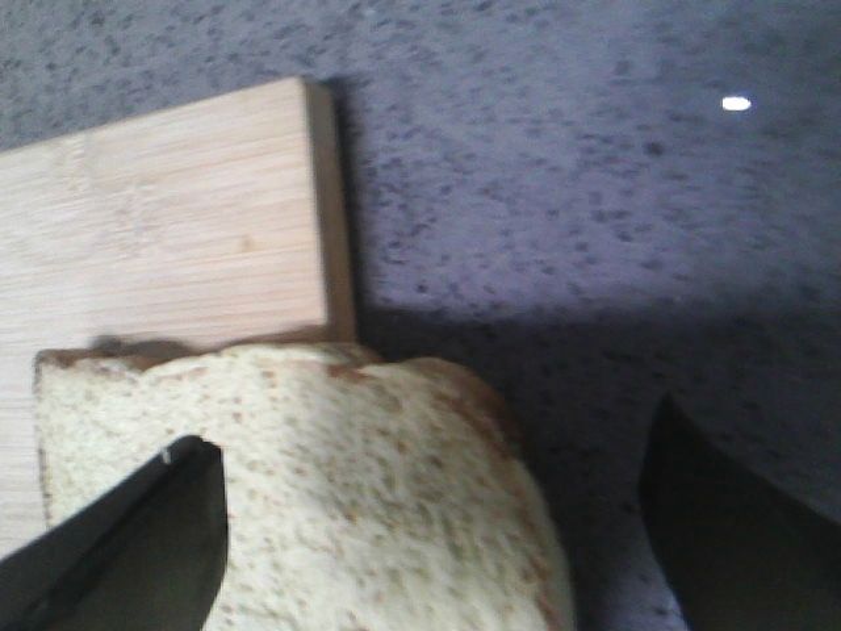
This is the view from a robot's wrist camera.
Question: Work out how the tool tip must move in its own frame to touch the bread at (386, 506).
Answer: 0.010 meters left, 0.025 meters down, 0.023 meters forward

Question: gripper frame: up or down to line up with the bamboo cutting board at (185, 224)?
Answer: up

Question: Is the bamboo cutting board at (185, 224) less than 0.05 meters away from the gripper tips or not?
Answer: nope

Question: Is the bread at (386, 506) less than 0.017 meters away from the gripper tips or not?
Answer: nope

